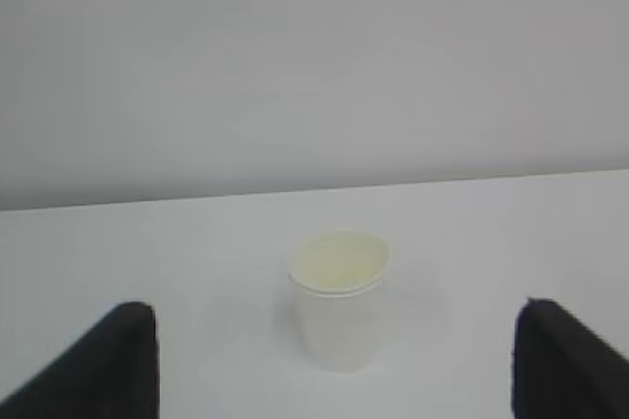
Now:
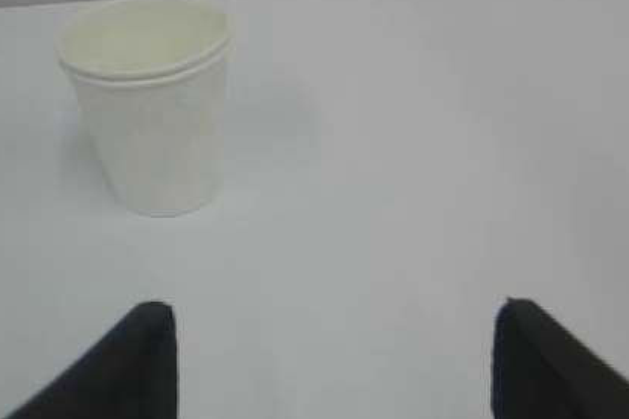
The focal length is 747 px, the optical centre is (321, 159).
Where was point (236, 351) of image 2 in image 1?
out of view
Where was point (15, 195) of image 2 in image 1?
[245, 347]
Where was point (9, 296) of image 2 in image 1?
out of view
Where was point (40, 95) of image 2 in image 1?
[253, 269]
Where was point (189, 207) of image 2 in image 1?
[355, 366]
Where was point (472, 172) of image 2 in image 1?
hidden
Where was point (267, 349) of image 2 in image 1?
out of view
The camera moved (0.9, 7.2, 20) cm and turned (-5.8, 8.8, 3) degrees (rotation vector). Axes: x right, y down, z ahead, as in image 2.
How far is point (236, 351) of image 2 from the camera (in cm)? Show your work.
In image 1: out of view, so can't triangulate
Depth by eye ≈ 29.1 cm
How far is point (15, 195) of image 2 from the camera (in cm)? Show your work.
In image 1: (245, 347)
Lens distortion: small
Corrected for the turn = (245, 347) rotated by (5.8, -8.8, -3) degrees = (137, 279)
Shift in x = 137 - 15 = 122 px
Pixels from centre = 137 - 321 = -184 px
Depth = (focal length · move right - pixels from centre · move ahead) / shift = (747 · 0.9 - (-184) · 20) / 122 = (672.3 - (-3680)) / 122 = 4352.3 / 122 = 35.7 cm
